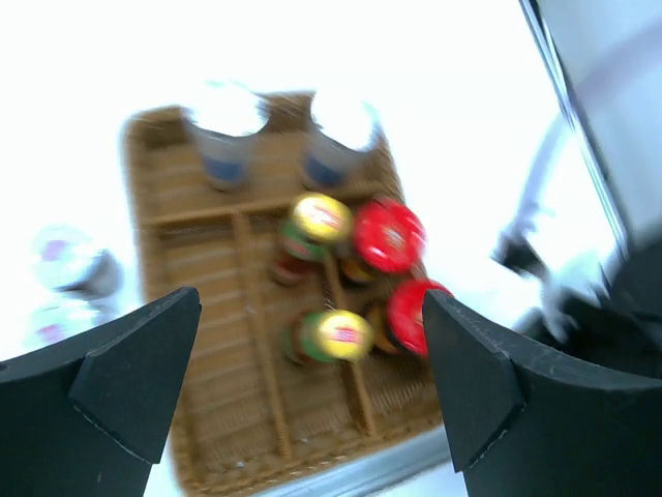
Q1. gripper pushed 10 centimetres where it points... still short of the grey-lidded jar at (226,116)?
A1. yes

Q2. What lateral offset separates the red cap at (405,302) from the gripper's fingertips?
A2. Roughly 7.8 centimetres to the right for the red cap at (405,302).

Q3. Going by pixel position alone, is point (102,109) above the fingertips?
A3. Yes.

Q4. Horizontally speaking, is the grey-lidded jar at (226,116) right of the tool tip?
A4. no

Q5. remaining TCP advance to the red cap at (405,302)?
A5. Something like 11.3 centimetres.

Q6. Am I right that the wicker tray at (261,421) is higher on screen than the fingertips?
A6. No.

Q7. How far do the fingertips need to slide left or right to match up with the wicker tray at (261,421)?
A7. Something like 6.2 centimetres to the left.

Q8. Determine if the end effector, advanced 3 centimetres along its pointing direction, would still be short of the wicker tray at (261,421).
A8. yes

